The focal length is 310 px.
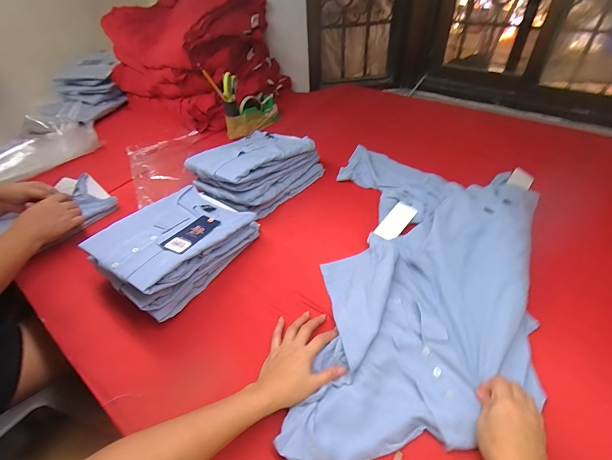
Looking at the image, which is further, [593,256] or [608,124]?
[608,124]

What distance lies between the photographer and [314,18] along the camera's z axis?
1222 mm

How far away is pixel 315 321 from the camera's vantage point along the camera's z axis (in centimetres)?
52.1

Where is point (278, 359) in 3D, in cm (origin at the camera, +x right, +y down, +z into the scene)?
(-4.1, 19.5, 46.8)

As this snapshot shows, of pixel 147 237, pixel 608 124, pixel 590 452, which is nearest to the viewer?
pixel 590 452

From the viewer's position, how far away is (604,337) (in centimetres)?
51.4

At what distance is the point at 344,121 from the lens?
1.026 meters

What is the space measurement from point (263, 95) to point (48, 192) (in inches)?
28.22

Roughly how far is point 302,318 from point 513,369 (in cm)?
31.7

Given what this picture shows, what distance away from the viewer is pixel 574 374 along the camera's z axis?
1.553 feet

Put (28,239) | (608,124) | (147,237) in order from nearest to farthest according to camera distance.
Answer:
(147,237), (28,239), (608,124)

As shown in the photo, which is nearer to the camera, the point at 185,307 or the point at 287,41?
the point at 185,307

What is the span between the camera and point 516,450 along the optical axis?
1.100 ft

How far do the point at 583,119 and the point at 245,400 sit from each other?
4.678 ft

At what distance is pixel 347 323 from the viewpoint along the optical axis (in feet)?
1.653

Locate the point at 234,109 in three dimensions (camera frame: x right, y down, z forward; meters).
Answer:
(-0.223, -0.376, 0.970)

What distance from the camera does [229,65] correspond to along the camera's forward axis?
100.6cm

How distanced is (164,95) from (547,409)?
127.5 cm

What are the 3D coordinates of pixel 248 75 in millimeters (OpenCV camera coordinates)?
(-201, -537, 1080)

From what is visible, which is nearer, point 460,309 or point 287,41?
point 460,309

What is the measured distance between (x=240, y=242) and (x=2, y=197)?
619mm

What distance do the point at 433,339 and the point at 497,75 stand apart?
1175 millimetres

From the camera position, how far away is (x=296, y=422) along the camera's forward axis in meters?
0.416
